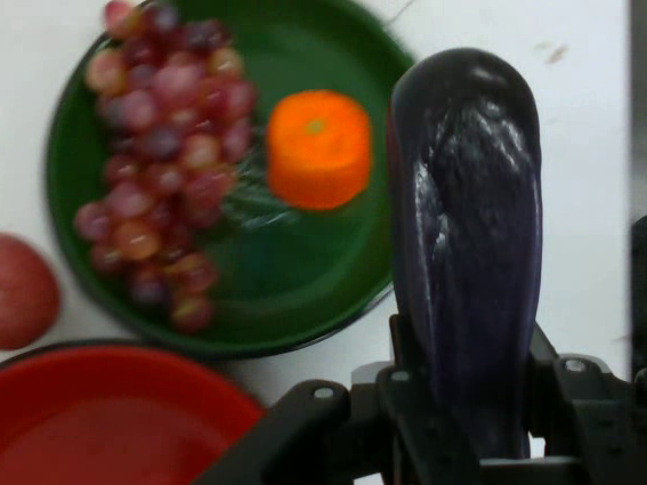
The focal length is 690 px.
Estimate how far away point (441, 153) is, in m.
0.16
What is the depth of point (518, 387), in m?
0.17
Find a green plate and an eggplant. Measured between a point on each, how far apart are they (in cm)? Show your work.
Green plate: pixel (301, 272), depth ~ 39.7 cm
Eggplant: pixel (463, 152), depth ~ 15.8 cm
Offset in the image plane ~ 6.1 cm
Depth offset = 39.7 - 15.8 = 23.9 cm
Distance = sqrt(offset in the image plane**2 + depth offset**2) = sqrt(6.1**2 + 23.9**2) = 24.7 cm
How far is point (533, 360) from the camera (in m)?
0.17
